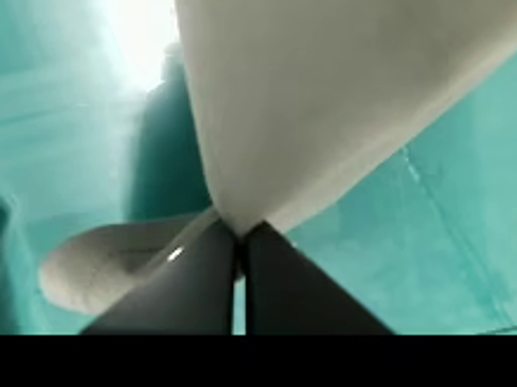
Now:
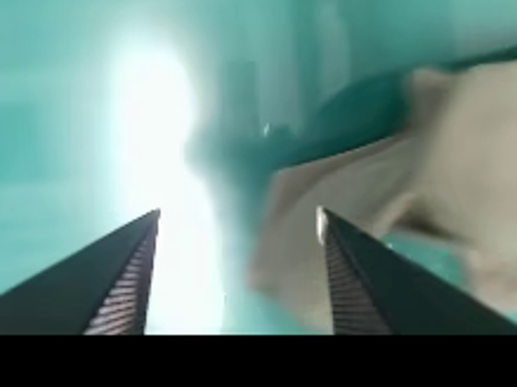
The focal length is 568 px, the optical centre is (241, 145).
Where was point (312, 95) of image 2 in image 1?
out of view
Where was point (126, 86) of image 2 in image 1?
out of view
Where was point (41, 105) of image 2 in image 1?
out of view
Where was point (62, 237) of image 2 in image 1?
out of view
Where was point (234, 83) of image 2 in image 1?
out of view
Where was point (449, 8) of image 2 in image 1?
out of view
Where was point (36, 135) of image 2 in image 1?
out of view
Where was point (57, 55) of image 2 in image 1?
out of view
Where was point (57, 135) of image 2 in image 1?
out of view
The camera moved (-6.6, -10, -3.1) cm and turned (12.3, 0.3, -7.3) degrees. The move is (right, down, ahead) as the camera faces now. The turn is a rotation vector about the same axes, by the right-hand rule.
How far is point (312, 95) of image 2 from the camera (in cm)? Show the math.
In image 1: out of view, so can't triangulate
Estimated depth ~ 33.3 cm
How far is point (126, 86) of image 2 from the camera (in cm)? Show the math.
In image 1: out of view, so can't triangulate
Estimated depth ~ 33.2 cm
